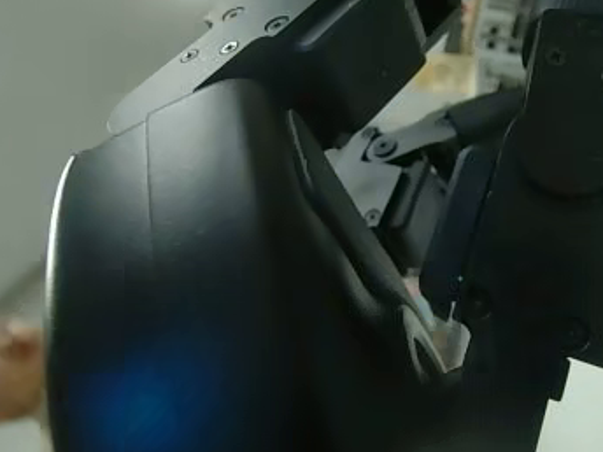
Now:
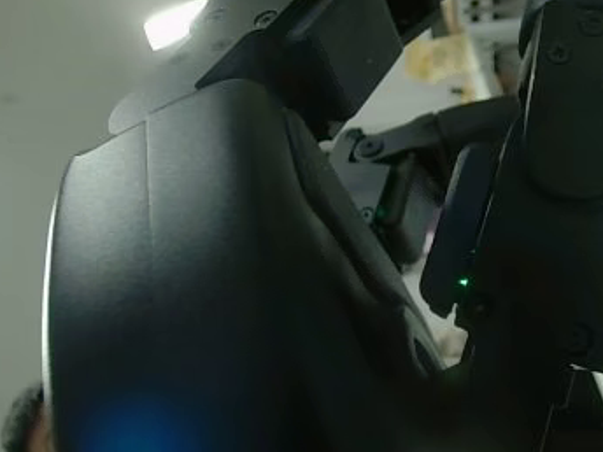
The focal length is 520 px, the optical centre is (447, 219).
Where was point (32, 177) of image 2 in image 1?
[6, 76]
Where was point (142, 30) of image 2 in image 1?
out of view
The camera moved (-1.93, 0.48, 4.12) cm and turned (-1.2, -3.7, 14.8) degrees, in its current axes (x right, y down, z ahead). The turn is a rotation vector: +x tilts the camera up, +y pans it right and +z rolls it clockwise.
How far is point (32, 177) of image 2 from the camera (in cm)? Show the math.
Match in image 1: (6, 76)
Lens distortion: small
Without the rotation = (6, 76) rotated by (1.2, 3.7, -14.8) degrees = (37, 180)
Disparity in x = 37 - 32 = 5 px, too small to triangulate
Estimated depth ≈ 197.1 cm
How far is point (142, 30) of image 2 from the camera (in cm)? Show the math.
Match in image 1: out of view, so can't triangulate
Estimated depth ≈ 229.0 cm
